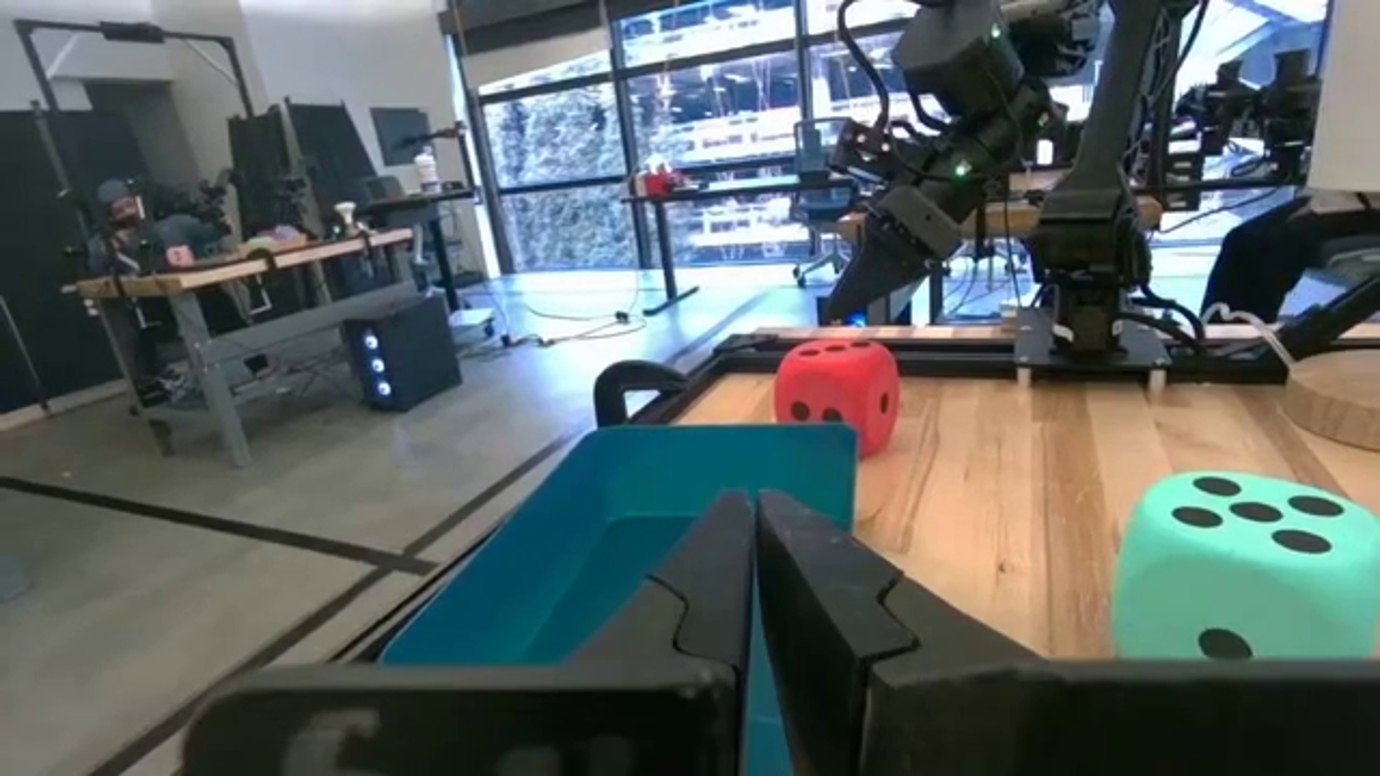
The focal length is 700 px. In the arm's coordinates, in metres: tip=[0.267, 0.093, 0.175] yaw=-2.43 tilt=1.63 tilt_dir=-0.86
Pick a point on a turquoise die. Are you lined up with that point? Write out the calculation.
Turquoise die: pixel (1247, 561)
Going straight down, the gripper lands: below the picture
Gap right in the picture ≈ 0.185 m
Gap up in the picture ≈ 0.132 m
Picture right, in the arm's axes = (cos(yaw), sin(yaw)) = (cos(-2.43), sin(-2.43)) = (-0.757, -0.653)
Picture up, in the arm's axes = (-sin(yaw), cos(yaw)) = (0.653, -0.757)
Move = gap right * picture right + gap up * picture up = 0.185 * (-0.757, -0.653) + 0.132 * (0.653, -0.757) = (-0.054, -0.221) m
Target = tip + move = (0.267, 0.093) + (-0.054, -0.221) = (0.213, -0.128) m
Length of the move = sqrt((-0.054)^2 + (-0.221)^2) = 0.228 m
Lined up (within 0.02 m)? 0.228 >= 0.02, so no
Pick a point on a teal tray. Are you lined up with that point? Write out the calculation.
Teal tray: pixel (548, 580)
Going straight down, the gripper lands: below the picture
Gap right in the picture ≈ -0.119 m
Gap up in the picture ≈ 0.266 m
Picture right, in the arm's axes = (cos(yaw), sin(yaw)) = (cos(-2.43), sin(-2.43)) = (-0.757, -0.653)
Picture up, in the arm's axes = (-sin(yaw), cos(yaw)) = (0.653, -0.757)
Move = gap right * picture right + gap up * picture up = -0.119 * (-0.757, -0.653) + 0.266 * (0.653, -0.757) = (0.264, -0.124) m
Target = tip + move = (0.267, 0.093) + (0.264, -0.124) = (0.531, -0.031) m
Length of the move = sqrt(0.264^2 + (-0.124)^2) = 0.292 m
Lined up (within 0.02 m)? 0.292 >= 0.02, so no
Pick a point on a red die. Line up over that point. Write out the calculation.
Red die: pixel (835, 376)
Going straight down, the gripper lands: below the picture
Gap right in the picture ≈ 0.084 m
Gap up in the picture ≈ 0.420 m
Picture right, in the arm's axes = (cos(yaw), sin(yaw)) = (cos(-2.43), sin(-2.43)) = (-0.757, -0.653)
Picture up, in the arm's axes = (-sin(yaw), cos(yaw)) = (0.653, -0.757)
Move = gap right * picture right + gap up * picture up = 0.084 * (-0.757, -0.653) + 0.420 * (0.653, -0.757) = (0.211, -0.373) m
Target = tip + move = (0.267, 0.093) + (0.211, -0.373) = (0.478, -0.280) m
Length of the move = sqrt(0.211^2 + (-0.373)^2) = 0.429 m
Lined up before moving (within 0.02 m)? 0.429 >= 0.02, so no
